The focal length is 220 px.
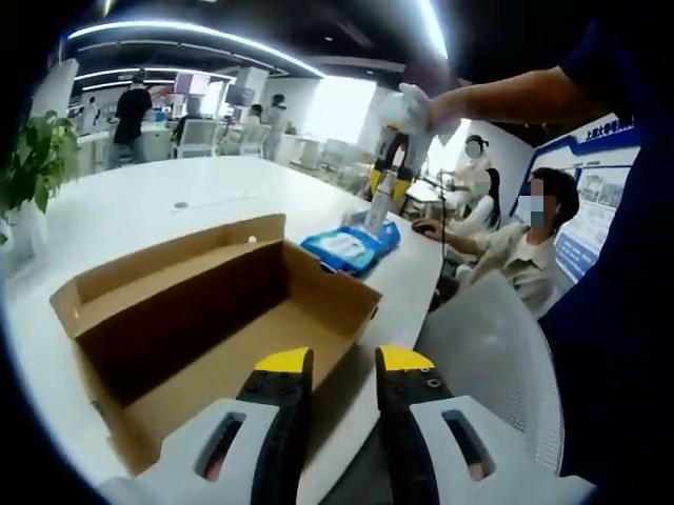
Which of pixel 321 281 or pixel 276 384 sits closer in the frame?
pixel 276 384

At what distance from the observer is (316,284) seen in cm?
29.1

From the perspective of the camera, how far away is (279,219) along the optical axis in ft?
1.01

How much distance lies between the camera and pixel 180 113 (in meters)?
2.00

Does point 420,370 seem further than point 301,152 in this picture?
No

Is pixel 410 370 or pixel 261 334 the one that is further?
pixel 261 334

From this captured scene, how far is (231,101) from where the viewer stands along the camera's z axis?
259.1 cm

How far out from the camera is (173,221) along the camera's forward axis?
1.253ft

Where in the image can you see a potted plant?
(37,162)

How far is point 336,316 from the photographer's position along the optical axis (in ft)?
0.96

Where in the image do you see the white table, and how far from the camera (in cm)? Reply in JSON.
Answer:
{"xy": [158, 210], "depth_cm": 39.2}

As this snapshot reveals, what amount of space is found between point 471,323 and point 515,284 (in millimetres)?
591

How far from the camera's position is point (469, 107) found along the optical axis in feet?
0.94

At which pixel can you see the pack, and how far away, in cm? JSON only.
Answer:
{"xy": [352, 249], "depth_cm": 44.6}

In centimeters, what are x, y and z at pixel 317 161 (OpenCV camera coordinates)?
(-56.7, -180.2, 422.2)

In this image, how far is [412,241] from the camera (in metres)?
0.70

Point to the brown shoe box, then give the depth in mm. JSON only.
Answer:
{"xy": [221, 305], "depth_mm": 225}

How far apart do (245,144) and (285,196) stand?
2.60 m

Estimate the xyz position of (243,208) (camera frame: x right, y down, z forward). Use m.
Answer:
(-0.270, -0.111, 0.539)

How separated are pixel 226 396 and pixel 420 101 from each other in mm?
430

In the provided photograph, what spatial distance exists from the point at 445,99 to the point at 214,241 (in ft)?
1.58
